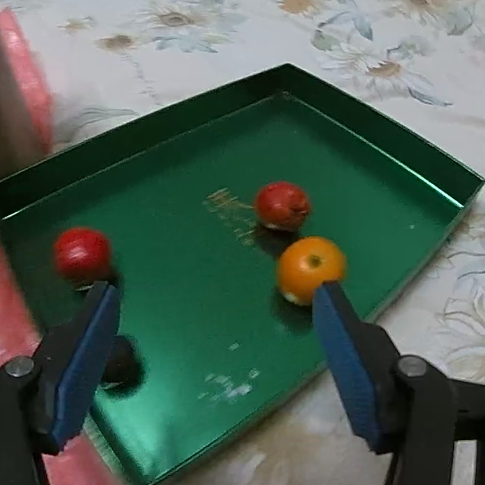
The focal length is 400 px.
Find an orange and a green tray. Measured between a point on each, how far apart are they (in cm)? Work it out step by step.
Orange: at (314, 260), depth ≈ 19.6 cm
Green tray: at (171, 181), depth ≈ 29.3 cm
Offset in the image plane ≈ 9.3 cm
Depth offset = 29.3 - 19.6 = 9.7 cm
Straight-line distance = sqrt(offset in the image plane^2 + depth offset^2) = sqrt(9.3^2 + 9.7^2) = 13.4 cm
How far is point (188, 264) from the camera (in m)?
0.24
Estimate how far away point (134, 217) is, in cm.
26.7
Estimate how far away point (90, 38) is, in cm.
48.0
